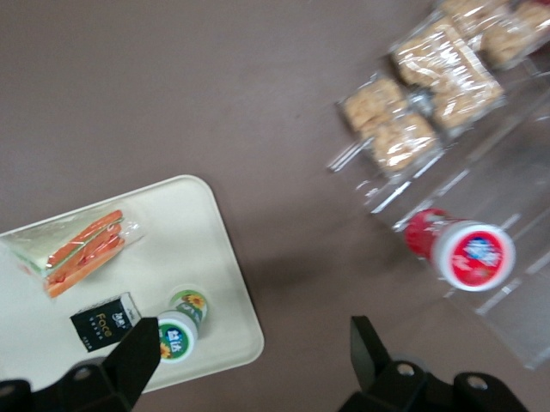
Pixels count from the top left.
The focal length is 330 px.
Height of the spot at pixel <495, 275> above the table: 17.2 cm
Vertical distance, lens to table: 41.7 cm
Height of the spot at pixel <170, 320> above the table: 8.8 cm
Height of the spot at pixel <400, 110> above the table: 4.3 cm
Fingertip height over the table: 27.3 cm
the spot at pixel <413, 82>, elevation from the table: 3.2 cm
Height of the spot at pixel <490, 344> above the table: 0.0 cm
